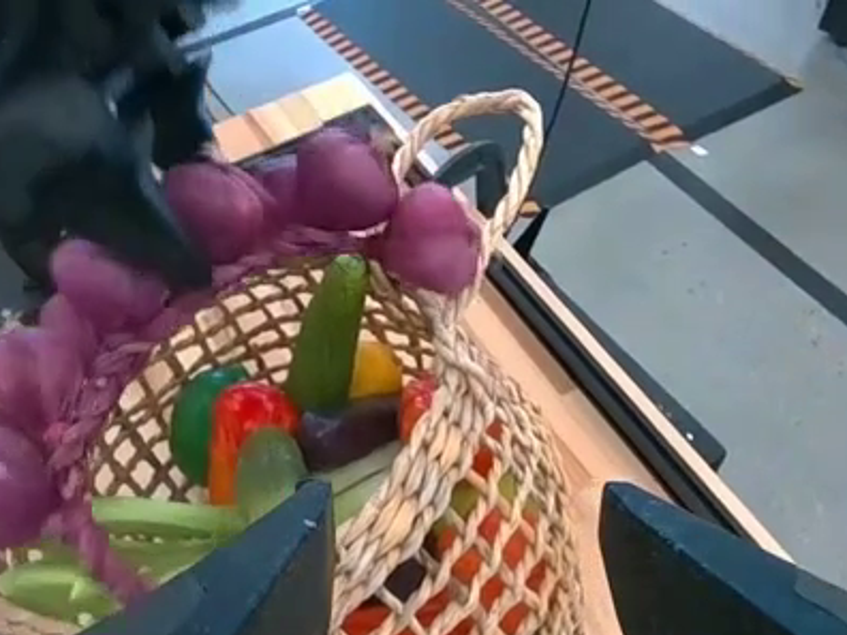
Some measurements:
(1) Would you disagree or agree with calling it a mistake to say the cucumber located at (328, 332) is left of the gripper from the camera's view?
Solution: Disagree
(2) If this photo were flipped horizontally, would the cucumber appear on the left or right side of the gripper?
Solution: Right
